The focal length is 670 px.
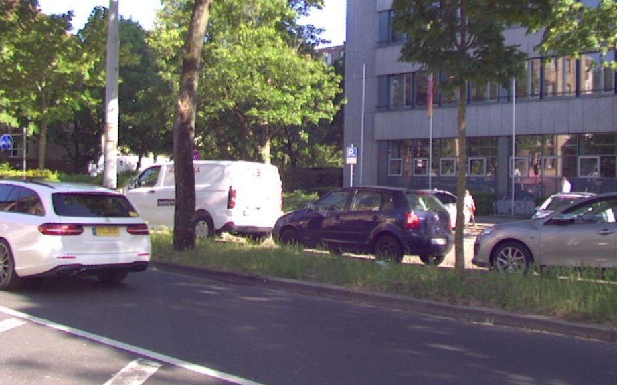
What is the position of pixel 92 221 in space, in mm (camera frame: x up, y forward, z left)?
(-333, 7975, 2570)

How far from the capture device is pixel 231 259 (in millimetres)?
11946

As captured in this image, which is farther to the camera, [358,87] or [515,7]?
[358,87]

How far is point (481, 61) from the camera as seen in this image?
886 cm

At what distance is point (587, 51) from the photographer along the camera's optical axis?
676 inches

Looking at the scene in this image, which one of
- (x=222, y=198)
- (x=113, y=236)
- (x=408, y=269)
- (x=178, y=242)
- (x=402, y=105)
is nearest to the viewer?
(x=113, y=236)

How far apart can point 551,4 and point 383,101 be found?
30059 millimetres

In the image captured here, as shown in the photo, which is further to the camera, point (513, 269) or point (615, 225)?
point (615, 225)

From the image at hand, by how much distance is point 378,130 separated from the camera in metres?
39.1

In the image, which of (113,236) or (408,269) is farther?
(408,269)

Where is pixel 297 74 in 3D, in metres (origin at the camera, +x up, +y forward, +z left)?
(4.88, 28.08, 0.45)

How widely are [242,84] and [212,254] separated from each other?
17742 mm

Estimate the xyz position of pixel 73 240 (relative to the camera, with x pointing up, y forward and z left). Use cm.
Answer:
(-56, 794, 278)

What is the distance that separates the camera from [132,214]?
8436 mm

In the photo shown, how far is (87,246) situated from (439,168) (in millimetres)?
30420

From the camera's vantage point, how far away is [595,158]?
3124cm

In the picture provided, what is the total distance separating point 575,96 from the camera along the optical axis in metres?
31.8

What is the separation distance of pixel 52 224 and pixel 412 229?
607 centimetres

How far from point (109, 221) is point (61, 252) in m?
0.65

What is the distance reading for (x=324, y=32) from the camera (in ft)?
124

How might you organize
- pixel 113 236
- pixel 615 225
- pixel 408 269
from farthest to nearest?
pixel 408 269 > pixel 615 225 > pixel 113 236

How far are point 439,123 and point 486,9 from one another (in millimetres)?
26606

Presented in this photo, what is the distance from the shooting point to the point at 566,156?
32.1 meters
